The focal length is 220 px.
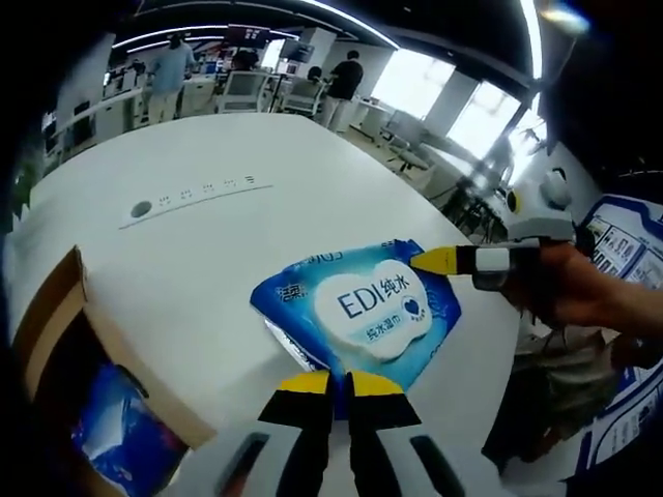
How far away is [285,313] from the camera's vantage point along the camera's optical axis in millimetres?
112

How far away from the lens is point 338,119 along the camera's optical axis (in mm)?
2715

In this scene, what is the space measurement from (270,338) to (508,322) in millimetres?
499

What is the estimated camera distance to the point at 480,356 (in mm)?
295

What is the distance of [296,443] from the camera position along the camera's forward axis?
5.2 centimetres

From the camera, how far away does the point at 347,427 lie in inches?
6.91

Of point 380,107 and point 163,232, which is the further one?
point 380,107

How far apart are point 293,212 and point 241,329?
216mm

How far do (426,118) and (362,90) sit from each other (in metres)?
1.378

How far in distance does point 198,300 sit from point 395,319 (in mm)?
203

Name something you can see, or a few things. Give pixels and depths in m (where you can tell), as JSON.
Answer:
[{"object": "open cardboard shoe box", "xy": [58, 331]}, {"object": "blue soft wipes pack", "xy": [357, 308], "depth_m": 0.133}]

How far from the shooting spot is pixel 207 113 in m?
1.694

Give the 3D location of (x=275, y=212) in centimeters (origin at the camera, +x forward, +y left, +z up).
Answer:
(33.3, 10.8, 9.1)

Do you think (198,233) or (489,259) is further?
(198,233)

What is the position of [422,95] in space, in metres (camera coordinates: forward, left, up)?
(2.962, -1.527, 3.298)

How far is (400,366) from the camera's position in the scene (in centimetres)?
12.7

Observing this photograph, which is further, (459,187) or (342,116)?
(342,116)

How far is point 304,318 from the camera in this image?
11.3 centimetres
